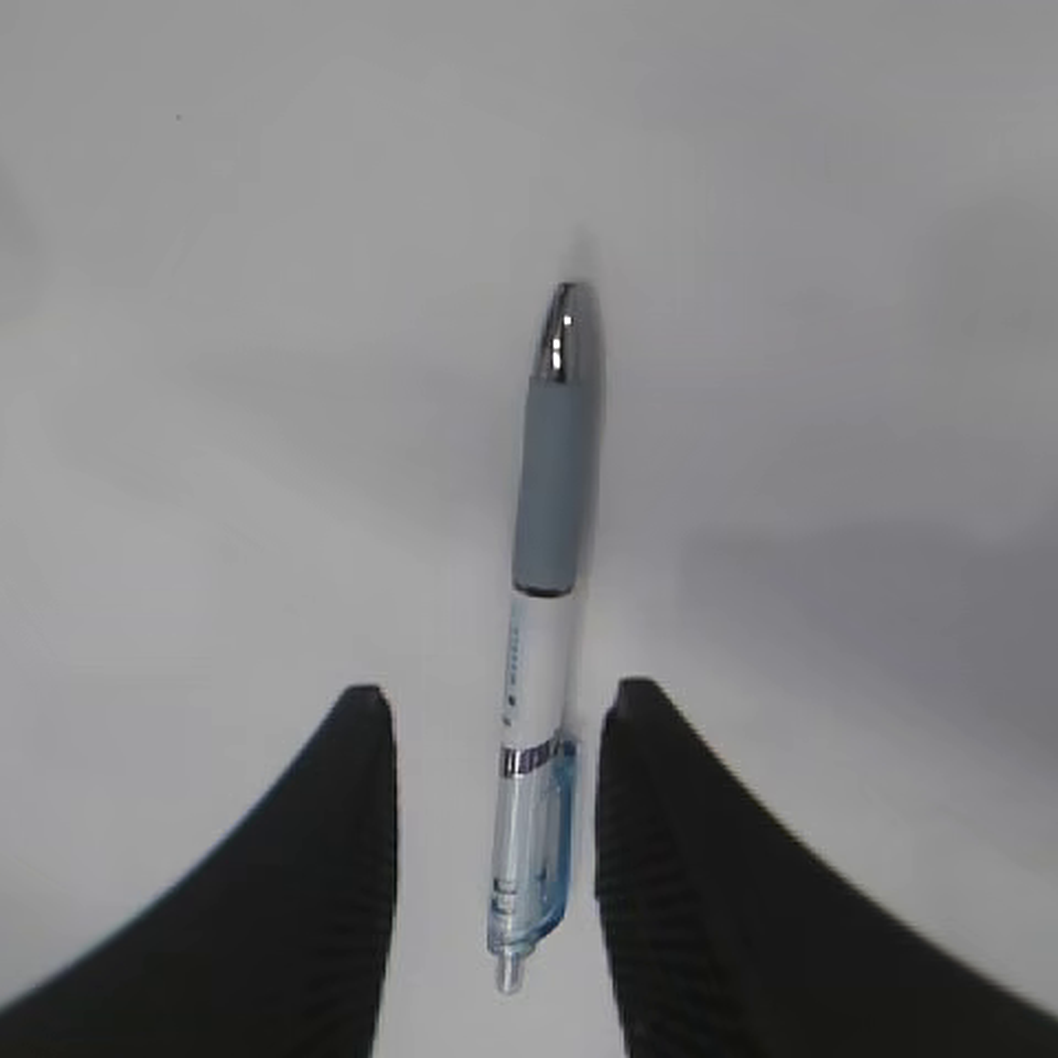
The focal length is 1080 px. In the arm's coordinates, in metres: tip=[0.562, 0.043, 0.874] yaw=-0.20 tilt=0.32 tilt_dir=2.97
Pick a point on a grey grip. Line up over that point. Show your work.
Grey grip: at (554, 494)
Where the gripper would land: (623, 446)
Offset right in the image ≈ -0.009 m
Offset up in the image ≈ -0.006 m
Image right, in the arm's axes = (cos(yaw), sin(yaw)) = (cos(-0.20), sin(-0.20)) = (0.980, -0.199)
Image up, in the arm's axes = (-sin(yaw), cos(yaw)) = (0.199, 0.980)
Move = offset right · image right + offset up · image up = -0.009 · (0.980, -0.199) + (-0.006) · (0.199, 0.980) = (-0.010, -0.004) m
New position = tip + move = (0.562, 0.043) + (-0.010, -0.004) = (0.552, 0.039) m
Distance to move = √((-0.010)² + (-0.004)²) = 0.011 m
Lined up before moving (within 0.02 m)? 0.011 < 0.02, so yes
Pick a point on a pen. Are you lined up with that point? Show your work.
Pen: at (560, 424)
Where the gripper would land: (623, 446)
Offset right in the image ≈ -0.009 m
Offset up in the image ≈ 0.006 m
Image right, in the arm's axes = (cos(yaw), sin(yaw)) = (cos(-0.20), sin(-0.20)) = (0.980, -0.199)
Image up, in the arm's axes = (-sin(yaw), cos(yaw)) = (0.199, 0.980)
Move = offset right · image right + offset up · image up = -0.009 · (0.980, -0.199) + 0.006 · (0.199, 0.980) = (-0.008, 0.008) m
New position = tip + move = (0.562, 0.043) + (-0.008, 0.008) = (0.554, 0.051) m
Distance to move = √((-0.008)² + 0.008²) = 0.011 m
Lined up (within 0.02 m)? 0.011 < 0.02, so yes
